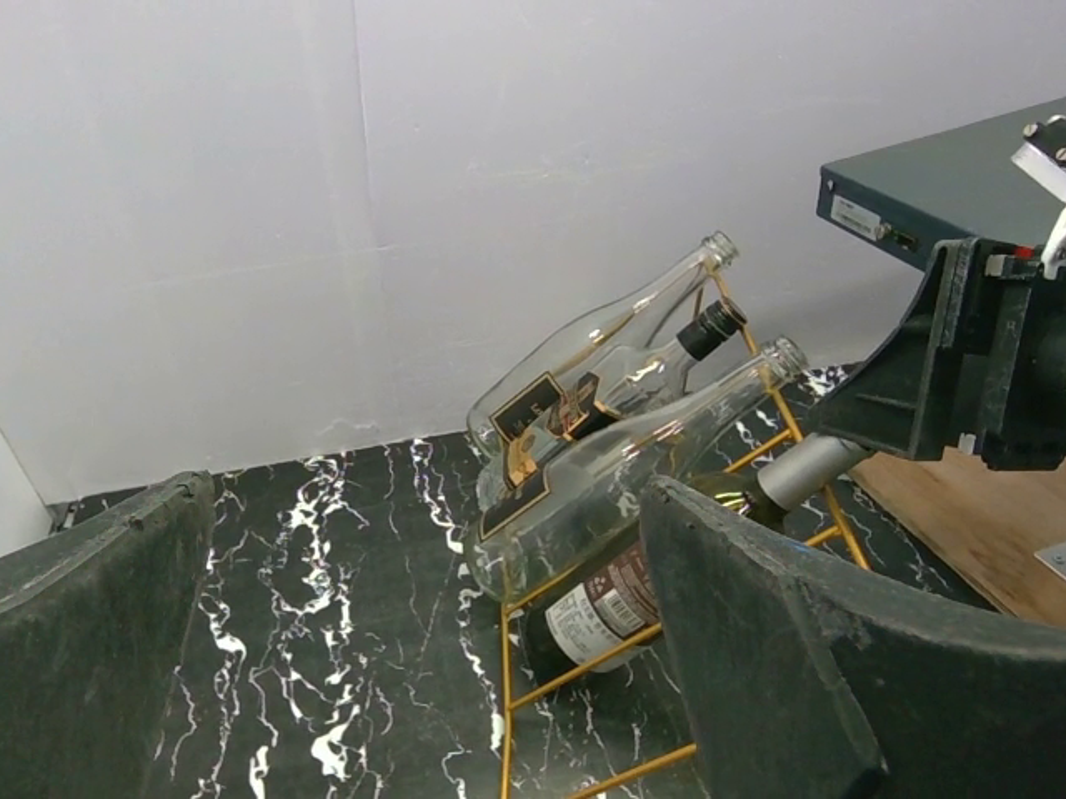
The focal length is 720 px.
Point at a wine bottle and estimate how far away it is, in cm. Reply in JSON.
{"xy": [637, 378], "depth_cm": 57.3}
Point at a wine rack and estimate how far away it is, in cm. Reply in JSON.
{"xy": [508, 608], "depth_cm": 59.8}
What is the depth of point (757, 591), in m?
0.099
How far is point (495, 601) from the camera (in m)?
0.627
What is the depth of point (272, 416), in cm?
77.7
